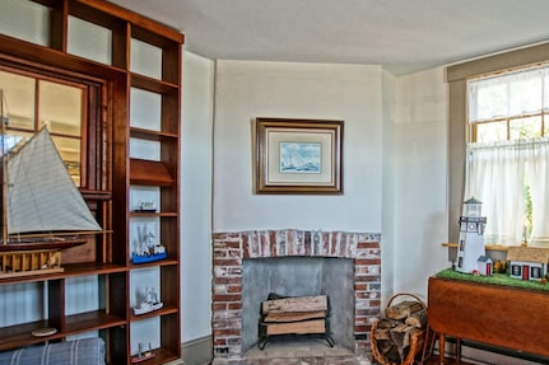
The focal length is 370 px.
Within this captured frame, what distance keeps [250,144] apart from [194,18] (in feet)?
2.89

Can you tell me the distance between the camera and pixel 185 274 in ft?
8.94

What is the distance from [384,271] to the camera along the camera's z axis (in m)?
2.83

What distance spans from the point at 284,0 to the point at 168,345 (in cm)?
229

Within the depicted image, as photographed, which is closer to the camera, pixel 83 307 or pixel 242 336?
pixel 83 307

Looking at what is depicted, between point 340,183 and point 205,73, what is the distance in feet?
4.29

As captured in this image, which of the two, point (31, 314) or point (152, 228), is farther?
point (152, 228)

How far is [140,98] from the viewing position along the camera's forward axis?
263cm

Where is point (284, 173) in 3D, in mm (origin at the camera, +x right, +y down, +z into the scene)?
(91, -61, 2802)

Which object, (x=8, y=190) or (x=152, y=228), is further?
(x=152, y=228)

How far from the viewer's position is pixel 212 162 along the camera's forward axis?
2.89m

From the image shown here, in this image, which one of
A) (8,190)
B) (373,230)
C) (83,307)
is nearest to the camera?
(8,190)

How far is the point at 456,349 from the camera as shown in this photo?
8.46 feet

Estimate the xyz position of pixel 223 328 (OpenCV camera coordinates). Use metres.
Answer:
(-0.36, 1.08, 2.71)

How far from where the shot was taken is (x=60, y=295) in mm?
2074

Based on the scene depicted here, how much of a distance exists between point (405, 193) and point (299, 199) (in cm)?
95

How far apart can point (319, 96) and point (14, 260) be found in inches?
83.0

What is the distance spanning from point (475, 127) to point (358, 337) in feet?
6.05

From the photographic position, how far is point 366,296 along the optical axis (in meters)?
2.68

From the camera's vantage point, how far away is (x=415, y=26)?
2.27 metres

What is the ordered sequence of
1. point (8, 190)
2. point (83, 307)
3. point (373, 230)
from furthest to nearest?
point (373, 230) > point (83, 307) > point (8, 190)

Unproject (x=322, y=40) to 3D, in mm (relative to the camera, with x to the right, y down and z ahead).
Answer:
(339, -946, 2525)

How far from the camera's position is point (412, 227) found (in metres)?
2.95
